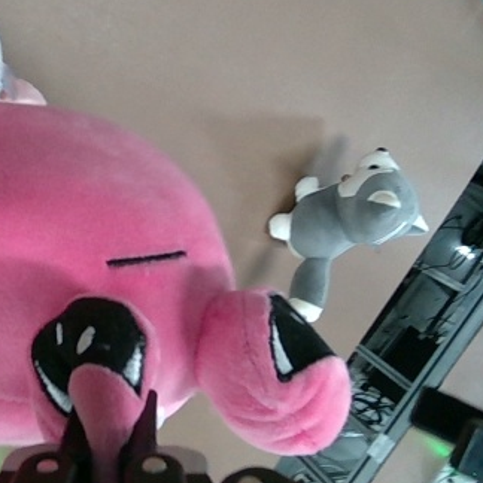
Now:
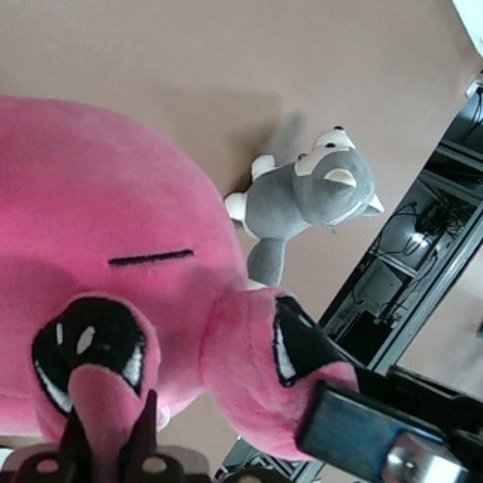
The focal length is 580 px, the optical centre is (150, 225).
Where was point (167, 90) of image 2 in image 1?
[215, 118]
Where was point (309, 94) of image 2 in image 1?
[352, 117]
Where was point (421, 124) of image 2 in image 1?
[465, 141]
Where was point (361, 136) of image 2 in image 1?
[404, 156]
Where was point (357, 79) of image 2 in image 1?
[399, 100]
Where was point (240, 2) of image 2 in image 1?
[284, 32]
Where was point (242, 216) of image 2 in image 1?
[286, 236]
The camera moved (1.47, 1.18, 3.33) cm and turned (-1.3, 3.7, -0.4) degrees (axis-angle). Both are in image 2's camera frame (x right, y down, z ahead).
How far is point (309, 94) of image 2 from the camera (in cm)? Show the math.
Match in image 1: (352, 117)
Lens distortion: small
Without the rotation = (352, 117) rotated by (1.3, -3.7, 0.4) degrees = (312, 107)
Disparity in y = 107 − 94 = 13 px
Pixels from centre = 107 − 225 = -118 px
Depth = (focal length × move down − pixels from centre × move ahead) ÷ disparity = (580 × 1.18 − (-118) × 3.33) ÷ 13 = (684.4 − (-392.94)) ÷ 13 = 1077.34 ÷ 13 = 82.9 cm
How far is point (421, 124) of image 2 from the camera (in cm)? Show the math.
Match in image 1: (465, 141)
Lens distortion: small
Without the rotation = (465, 141) rotated by (1.3, -3.7, 0.4) degrees = (420, 132)
Disparity in y = 132 − 124 = 8 px, too small to triangulate
Estimated depth ≈ 109.6 cm
